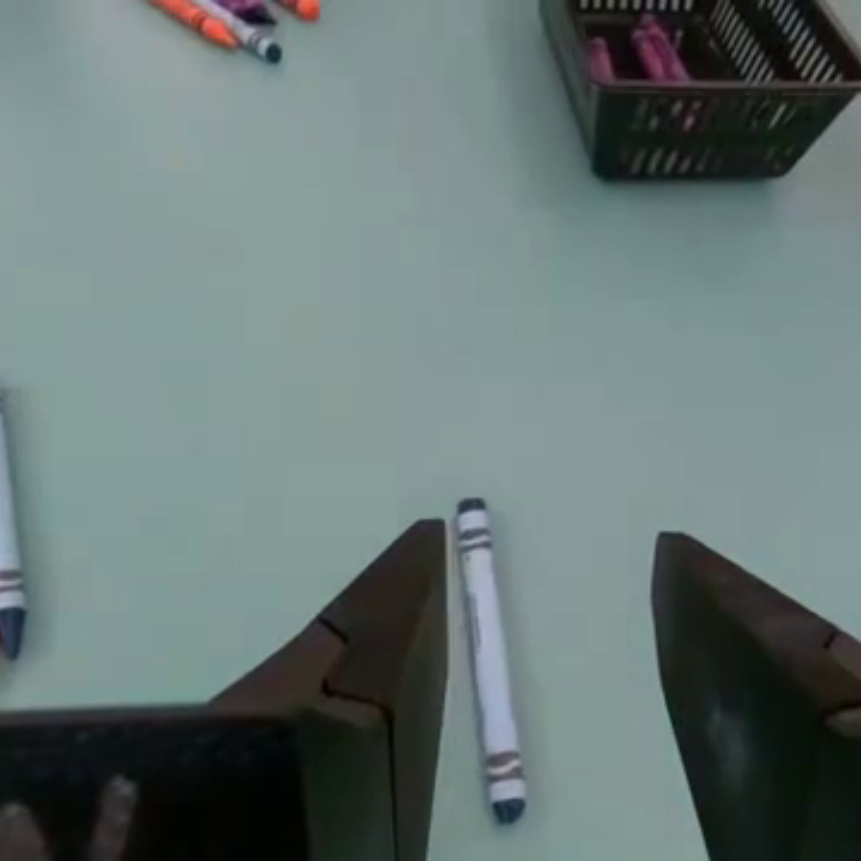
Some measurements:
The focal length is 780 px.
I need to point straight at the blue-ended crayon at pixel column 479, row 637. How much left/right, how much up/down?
left 1.2 cm / down 5.9 cm

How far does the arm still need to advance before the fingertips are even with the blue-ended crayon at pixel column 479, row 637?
about 6.7 cm

